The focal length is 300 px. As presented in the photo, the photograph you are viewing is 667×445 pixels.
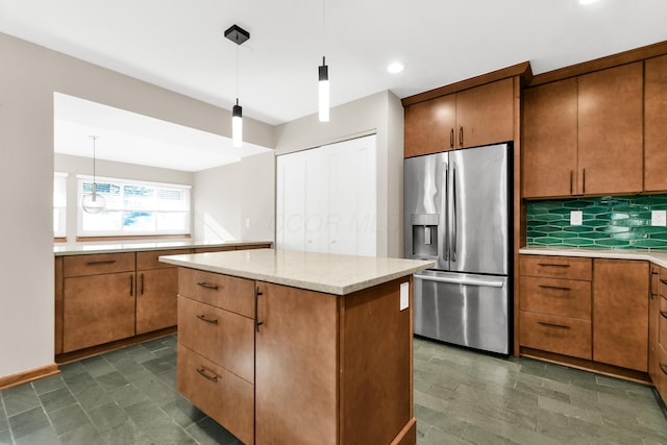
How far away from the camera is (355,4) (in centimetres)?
190

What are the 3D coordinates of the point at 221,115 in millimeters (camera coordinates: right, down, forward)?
(-1321, -1265, 3576)

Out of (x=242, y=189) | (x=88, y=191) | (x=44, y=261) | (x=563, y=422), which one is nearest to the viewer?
(x=563, y=422)

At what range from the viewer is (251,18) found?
2031 millimetres

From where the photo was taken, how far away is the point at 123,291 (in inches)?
110

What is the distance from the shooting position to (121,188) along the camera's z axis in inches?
255

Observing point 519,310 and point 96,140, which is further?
point 96,140

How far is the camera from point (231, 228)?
22.2ft

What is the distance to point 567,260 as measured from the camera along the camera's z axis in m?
2.42

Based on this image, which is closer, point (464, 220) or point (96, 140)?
point (464, 220)

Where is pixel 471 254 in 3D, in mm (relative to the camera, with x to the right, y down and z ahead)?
(1258, 294, 2764)

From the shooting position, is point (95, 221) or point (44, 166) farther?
point (95, 221)

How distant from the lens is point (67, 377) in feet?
7.41

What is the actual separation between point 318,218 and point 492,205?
6.26 ft

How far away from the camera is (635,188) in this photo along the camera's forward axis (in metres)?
2.40

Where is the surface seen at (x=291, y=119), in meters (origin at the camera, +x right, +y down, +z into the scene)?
(-0.56, -1.36, 3.99)

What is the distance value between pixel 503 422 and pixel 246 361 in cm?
150

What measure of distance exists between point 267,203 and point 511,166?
9.95 ft

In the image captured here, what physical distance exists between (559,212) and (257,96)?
3273mm

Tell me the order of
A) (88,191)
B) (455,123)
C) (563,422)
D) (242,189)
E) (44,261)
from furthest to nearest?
(88,191) > (242,189) > (455,123) > (44,261) > (563,422)

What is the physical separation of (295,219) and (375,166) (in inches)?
53.9

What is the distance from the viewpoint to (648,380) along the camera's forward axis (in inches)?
84.9

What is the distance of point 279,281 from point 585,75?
311 centimetres
